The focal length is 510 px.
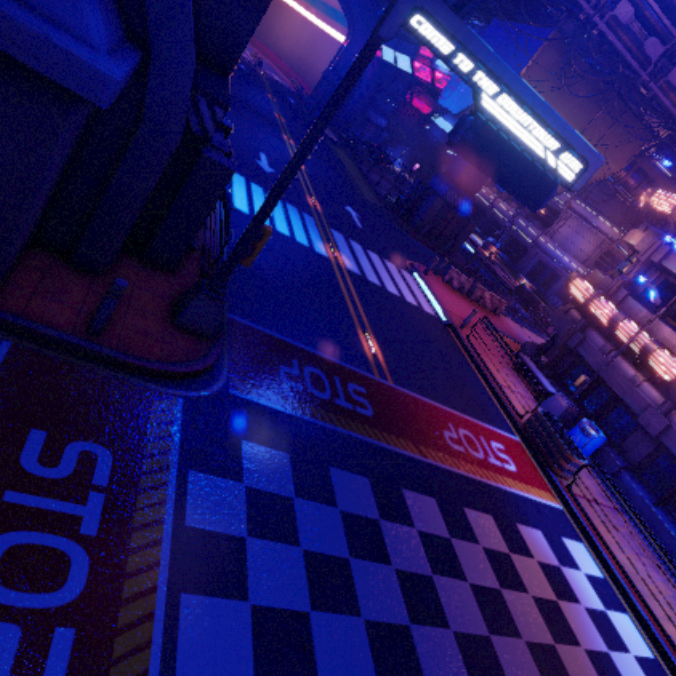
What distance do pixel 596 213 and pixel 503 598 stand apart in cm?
4399

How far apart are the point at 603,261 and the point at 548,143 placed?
4490 cm

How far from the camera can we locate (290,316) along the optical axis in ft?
44.7

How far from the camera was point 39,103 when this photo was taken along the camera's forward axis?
20.5ft

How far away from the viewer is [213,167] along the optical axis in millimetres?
10131

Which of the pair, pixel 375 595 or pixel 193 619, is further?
pixel 375 595

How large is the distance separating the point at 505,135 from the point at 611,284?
13946 mm

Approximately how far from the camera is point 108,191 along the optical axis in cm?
879

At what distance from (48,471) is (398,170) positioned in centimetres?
5817

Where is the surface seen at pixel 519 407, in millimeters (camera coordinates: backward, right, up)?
(-18555, 6693, -2479)

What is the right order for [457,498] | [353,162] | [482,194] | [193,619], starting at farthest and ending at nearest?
[482,194]
[353,162]
[457,498]
[193,619]

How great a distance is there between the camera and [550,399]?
771 inches

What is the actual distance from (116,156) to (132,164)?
0.37 m

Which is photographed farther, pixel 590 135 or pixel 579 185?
pixel 590 135

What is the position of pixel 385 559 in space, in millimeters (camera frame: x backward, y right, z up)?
(-8834, 829, -3661)

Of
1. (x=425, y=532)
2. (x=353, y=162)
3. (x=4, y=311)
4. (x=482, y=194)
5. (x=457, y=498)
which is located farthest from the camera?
(x=482, y=194)

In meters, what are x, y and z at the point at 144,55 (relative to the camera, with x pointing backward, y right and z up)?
(-7.88, -2.99, 4.44)

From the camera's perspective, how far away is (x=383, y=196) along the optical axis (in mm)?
37656

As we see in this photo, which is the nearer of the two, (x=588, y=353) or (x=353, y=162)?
(x=588, y=353)

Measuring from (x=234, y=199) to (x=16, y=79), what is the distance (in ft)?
39.7

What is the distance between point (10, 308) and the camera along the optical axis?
7.90 m

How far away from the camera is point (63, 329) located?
8.20 m

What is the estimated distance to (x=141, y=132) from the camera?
27.3 feet
